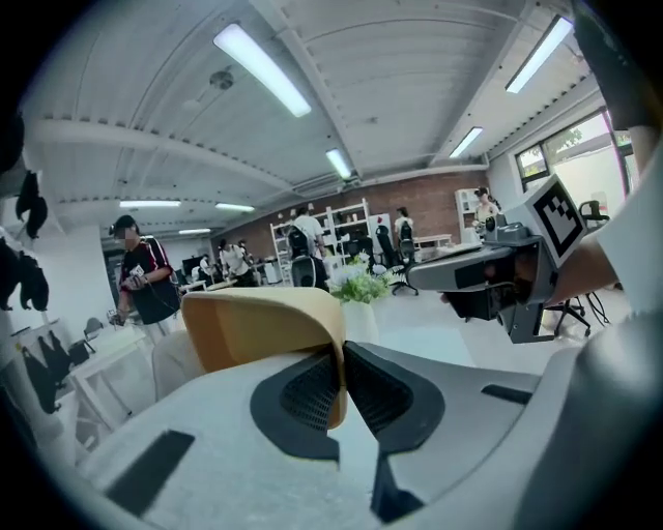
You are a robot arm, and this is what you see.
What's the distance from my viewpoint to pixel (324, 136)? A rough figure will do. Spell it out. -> two hundred twenty-four centimetres
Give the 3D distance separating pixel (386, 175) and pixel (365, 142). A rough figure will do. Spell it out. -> one hundred fifty-three centimetres
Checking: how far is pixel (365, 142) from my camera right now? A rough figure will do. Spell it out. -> two hundred fifty-nine centimetres
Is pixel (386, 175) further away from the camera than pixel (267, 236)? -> no
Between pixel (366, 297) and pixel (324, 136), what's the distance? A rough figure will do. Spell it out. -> two hundred ninety-six centimetres
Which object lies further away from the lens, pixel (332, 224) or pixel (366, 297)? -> pixel (332, 224)
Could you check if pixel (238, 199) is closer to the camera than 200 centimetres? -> no
